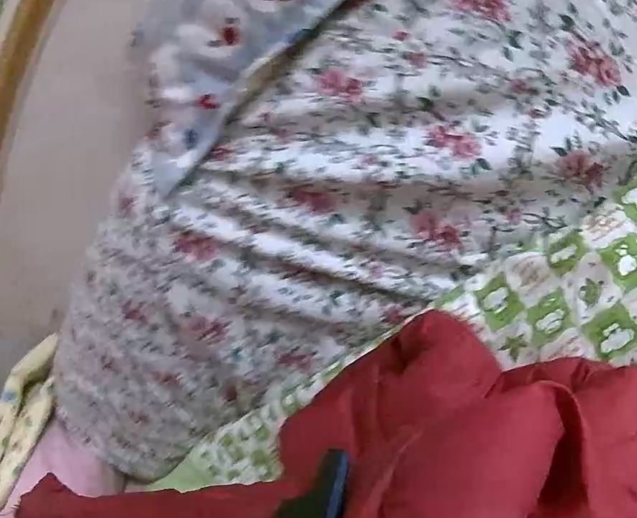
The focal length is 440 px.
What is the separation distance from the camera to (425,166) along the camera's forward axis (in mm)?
366

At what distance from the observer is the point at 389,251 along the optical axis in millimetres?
422

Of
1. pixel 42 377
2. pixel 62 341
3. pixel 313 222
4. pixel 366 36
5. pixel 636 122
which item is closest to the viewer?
pixel 636 122

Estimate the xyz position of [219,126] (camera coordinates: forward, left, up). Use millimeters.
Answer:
(418, 100, 132)

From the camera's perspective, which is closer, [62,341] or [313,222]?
[313,222]

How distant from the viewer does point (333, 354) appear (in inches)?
19.46

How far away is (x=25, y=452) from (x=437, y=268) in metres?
0.832

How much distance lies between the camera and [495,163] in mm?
344

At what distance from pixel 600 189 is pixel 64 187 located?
34.78 inches

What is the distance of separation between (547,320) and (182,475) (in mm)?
668

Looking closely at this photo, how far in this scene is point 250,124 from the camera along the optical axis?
1.372 ft

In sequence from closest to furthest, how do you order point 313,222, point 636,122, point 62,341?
point 636,122
point 313,222
point 62,341

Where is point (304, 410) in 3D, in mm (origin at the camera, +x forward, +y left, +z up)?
(462, 17, -163)

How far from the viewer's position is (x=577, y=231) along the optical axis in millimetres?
327

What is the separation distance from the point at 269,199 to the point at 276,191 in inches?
0.43

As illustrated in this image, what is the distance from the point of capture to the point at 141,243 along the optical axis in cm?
47.8

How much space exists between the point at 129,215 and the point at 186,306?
12.7 centimetres

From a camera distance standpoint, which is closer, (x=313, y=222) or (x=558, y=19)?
(x=558, y=19)

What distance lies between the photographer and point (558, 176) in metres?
0.336

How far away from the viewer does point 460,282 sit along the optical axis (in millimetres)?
422

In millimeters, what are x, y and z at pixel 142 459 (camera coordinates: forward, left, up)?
(754, 360, -366)

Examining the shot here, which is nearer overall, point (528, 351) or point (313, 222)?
point (528, 351)

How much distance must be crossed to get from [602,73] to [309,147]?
26.9 cm
